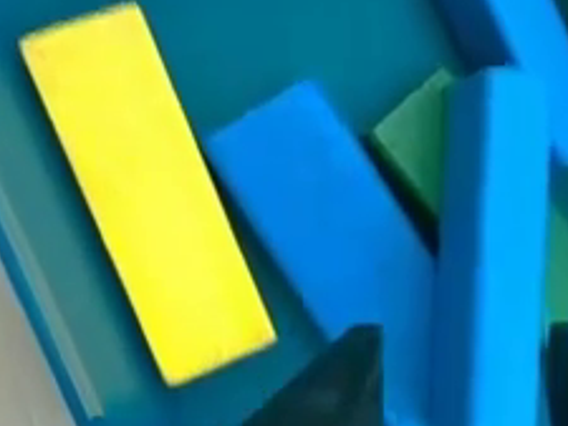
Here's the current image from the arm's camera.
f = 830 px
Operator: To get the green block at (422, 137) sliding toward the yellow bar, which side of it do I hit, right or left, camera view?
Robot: right
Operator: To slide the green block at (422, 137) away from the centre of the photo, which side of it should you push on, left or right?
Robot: left
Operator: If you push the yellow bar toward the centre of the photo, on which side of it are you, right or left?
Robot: left
